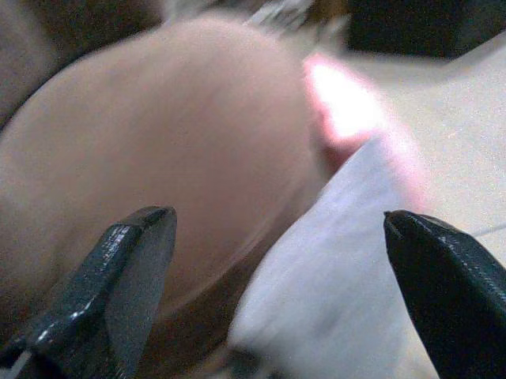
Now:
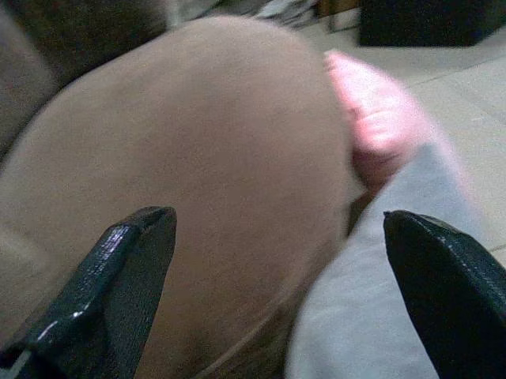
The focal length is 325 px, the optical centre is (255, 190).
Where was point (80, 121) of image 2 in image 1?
[74, 101]
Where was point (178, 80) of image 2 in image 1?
[166, 73]
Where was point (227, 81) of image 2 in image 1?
[210, 78]
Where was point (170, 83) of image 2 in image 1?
[159, 74]
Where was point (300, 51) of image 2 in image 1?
[278, 57]
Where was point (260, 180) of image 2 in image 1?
[228, 163]
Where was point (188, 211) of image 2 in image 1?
[164, 184]
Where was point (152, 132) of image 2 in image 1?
[140, 116]
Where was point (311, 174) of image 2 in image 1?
[271, 162]
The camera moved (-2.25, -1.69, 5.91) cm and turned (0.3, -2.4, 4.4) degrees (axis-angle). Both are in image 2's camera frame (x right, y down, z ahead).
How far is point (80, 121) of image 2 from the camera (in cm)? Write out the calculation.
Match in image 1: (74, 101)
Lens distortion: small
With the camera's turn undone = (74, 101) rotated by (-0.3, 2.4, -4.4) degrees = (86, 118)
Shift in x = 86 - 80 = 6 px, too small to triangulate
Depth ≈ 46.6 cm
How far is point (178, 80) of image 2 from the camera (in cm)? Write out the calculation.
Match in image 1: (166, 73)
Lens distortion: small
With the camera's turn undone = (166, 73) rotated by (-0.3, 2.4, -4.4) degrees = (172, 83)
Shift in x = 172 - 178 = -6 px, too small to triangulate
Depth ≈ 44.1 cm
